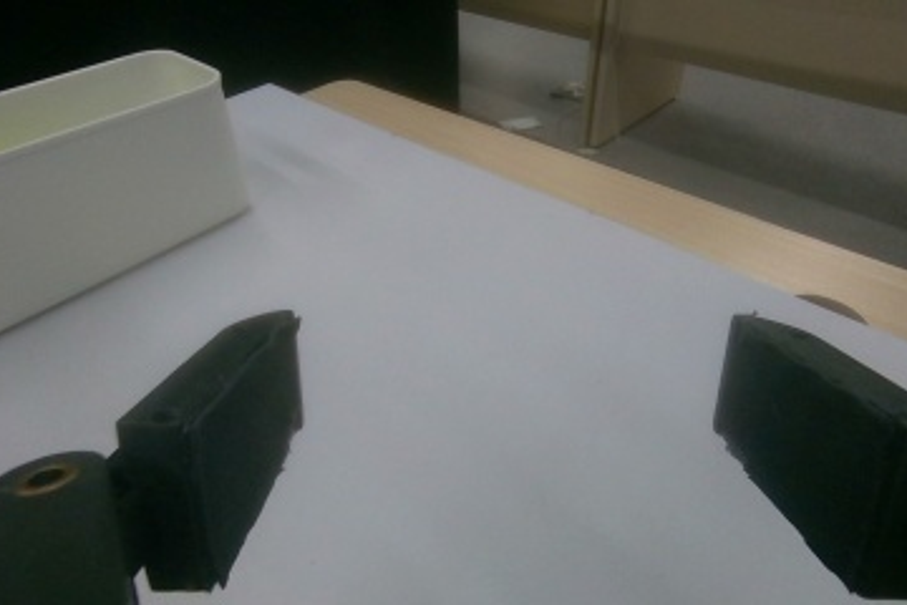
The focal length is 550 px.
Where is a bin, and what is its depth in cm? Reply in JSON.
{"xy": [79, 190], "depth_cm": 30.5}
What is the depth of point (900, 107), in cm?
124.1
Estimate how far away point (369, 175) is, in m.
0.431
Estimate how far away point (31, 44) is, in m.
0.925
